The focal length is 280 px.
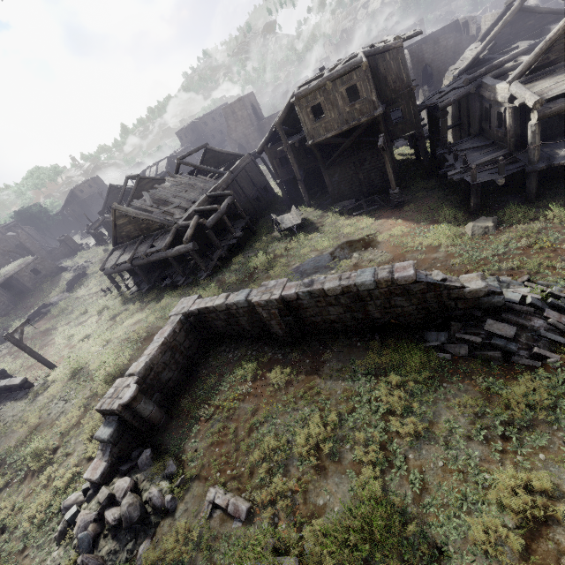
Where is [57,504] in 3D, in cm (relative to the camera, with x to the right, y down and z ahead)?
(-769, 760, 966)

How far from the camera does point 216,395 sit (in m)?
11.2

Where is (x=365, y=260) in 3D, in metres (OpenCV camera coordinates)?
(4.48, -1.17, 15.33)

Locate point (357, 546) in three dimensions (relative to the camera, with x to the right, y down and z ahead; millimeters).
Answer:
(1605, 5623, 6008)

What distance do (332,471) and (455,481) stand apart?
2.84m

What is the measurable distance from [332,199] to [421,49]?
3753 centimetres

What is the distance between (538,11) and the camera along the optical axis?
21.2 m

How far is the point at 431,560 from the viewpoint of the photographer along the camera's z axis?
545 centimetres

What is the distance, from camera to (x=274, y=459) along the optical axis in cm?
811

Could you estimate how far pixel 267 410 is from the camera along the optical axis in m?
9.59

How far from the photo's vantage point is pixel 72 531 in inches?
334

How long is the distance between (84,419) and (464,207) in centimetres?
2191

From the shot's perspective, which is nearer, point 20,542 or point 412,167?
point 20,542

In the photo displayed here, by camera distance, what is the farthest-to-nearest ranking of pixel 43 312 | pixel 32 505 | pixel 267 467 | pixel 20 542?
1. pixel 43 312
2. pixel 32 505
3. pixel 20 542
4. pixel 267 467

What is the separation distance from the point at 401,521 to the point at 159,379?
954 cm

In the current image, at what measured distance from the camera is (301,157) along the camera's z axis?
25016 millimetres

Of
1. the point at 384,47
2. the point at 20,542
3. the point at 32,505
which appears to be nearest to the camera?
the point at 20,542

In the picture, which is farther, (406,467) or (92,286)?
(92,286)

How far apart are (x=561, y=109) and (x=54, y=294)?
41.3 metres

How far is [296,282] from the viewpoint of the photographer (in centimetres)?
1111

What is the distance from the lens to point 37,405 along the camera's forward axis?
14.1 m

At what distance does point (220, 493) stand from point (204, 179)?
2543 centimetres
